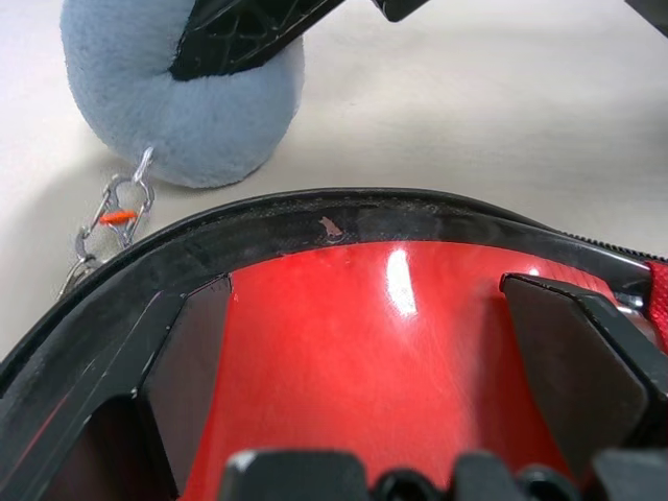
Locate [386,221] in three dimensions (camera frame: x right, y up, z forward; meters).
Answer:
(0.016, 0.009, 0.124)

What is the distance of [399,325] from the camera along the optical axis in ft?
0.351

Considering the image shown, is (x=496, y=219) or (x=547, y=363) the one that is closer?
(x=547, y=363)

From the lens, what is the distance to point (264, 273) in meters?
0.115

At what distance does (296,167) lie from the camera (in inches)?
7.12

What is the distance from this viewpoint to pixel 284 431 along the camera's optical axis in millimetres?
92

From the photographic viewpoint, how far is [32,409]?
0.092 metres

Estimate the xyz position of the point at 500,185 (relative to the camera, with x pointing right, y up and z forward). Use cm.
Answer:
(7.0, 2.8, 17.4)

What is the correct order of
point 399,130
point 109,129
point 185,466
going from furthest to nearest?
point 399,130, point 109,129, point 185,466

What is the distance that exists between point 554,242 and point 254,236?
0.291 ft

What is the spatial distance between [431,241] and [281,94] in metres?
0.078

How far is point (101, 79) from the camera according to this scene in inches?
4.83

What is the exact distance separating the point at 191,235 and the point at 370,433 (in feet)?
0.246

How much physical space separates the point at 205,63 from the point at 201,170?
3.9 cm

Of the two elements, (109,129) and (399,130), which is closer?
(109,129)

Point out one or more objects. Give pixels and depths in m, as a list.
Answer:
- shiny red fabric (365, 334): 0.105 m

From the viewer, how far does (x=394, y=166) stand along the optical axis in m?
0.183

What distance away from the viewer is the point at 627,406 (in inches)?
2.45
